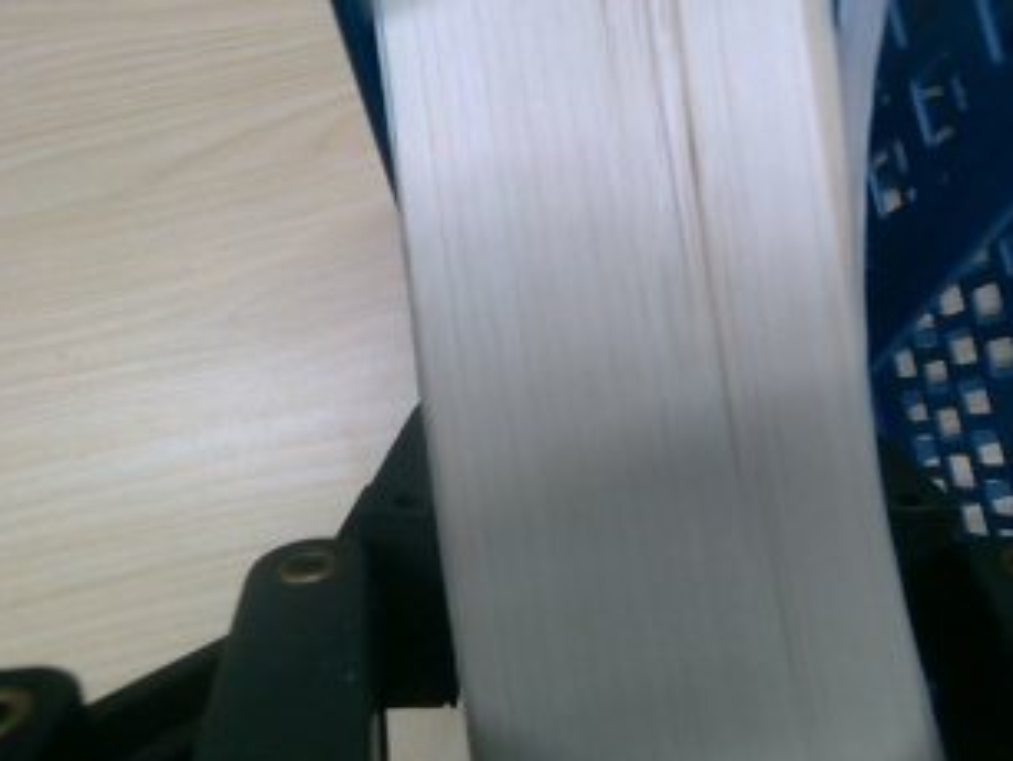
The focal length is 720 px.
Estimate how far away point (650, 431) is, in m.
0.07
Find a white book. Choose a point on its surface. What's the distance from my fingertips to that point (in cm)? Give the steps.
Where the fingertips would meet: at (621, 444), depth ≈ 11.4 cm
White book: at (630, 186), depth ≈ 6.9 cm
Forward = object depth − fingertip depth = 6.9 − 11.4 = -4.5 cm
Right of the fingertips ≈ -0.3 cm
Down from the fingertips ≈ -2.8 cm
Total distance = √(forward² + right² + down²) = √((-4.5)² + (-0.3)² + (-2.8)²) = 5.3 cm
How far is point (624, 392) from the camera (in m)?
0.07
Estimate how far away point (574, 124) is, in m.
0.07
